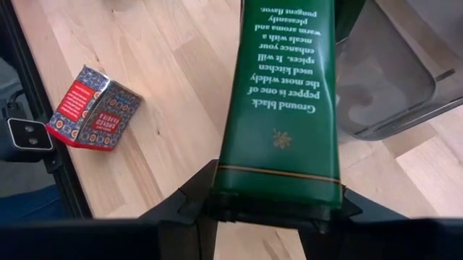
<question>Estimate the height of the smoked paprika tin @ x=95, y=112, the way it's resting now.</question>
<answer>Approx. 0.068 m.</answer>
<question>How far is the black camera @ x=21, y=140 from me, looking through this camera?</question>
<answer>Approx. 0.270 m.</answer>
